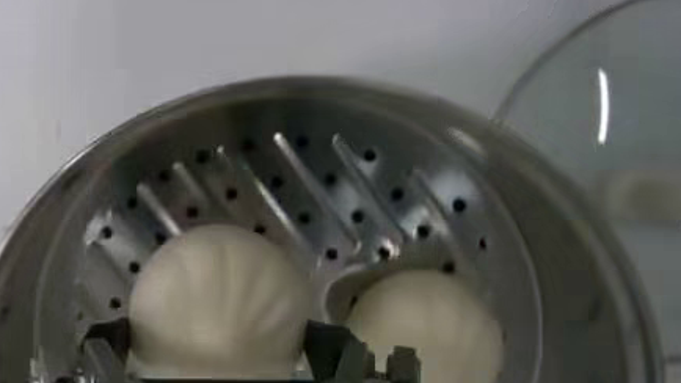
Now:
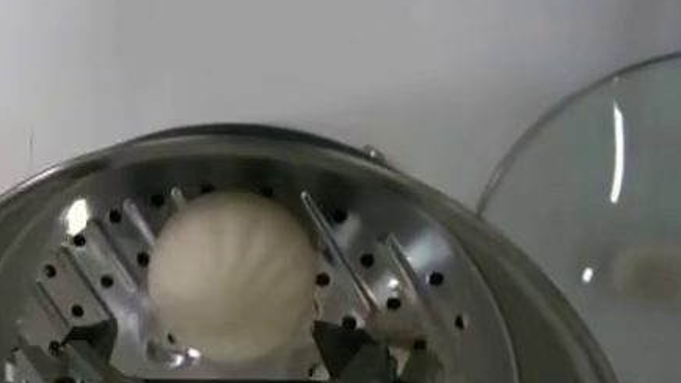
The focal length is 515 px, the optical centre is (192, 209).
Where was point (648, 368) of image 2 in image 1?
[648, 286]
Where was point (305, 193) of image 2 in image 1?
[336, 136]
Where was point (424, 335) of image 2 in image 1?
[452, 259]
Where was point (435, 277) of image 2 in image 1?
[458, 203]
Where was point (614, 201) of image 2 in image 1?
[602, 141]
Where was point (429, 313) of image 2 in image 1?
[455, 239]
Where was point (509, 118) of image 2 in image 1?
[504, 66]
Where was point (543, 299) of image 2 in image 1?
[564, 196]
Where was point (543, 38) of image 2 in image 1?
out of view
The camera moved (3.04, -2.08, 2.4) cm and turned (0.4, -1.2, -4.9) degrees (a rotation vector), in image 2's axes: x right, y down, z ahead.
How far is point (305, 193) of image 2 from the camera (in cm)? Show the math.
Match in image 1: (336, 136)
Lens distortion: small
Corrected for the turn = (336, 136) rotated by (-0.4, 1.2, 4.9) degrees = (353, 152)
Parallax in x = 353 - 305 = 48 px
Pixels from centre = 353 - 192 = 161 px
Depth = (focal length · move right - pixels from centre · move ahead) / parallax = (515 · 3.04 - 161 · 2.4) / 48 = (1565.6 - 386.4) / 48 = 1179.2 / 48 = 24.6 cm
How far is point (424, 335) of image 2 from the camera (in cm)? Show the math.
Match in image 1: (452, 259)
Lens distortion: small
Corrected for the turn = (452, 259) rotated by (-0.4, 1.2, 4.9) degrees = (460, 286)
Parallax in y = 286 - 335 = -49 px
Pixels from centre = 286 - 209 = 77 px
Depth = (focal length · move down - pixels from centre · move ahead) / parallax = (515 · (-2.08) - 77 · 2.4) / (-49) = (-1071.2 - 184.8) / (-49) = -1256 / (-49) = 25.6 cm
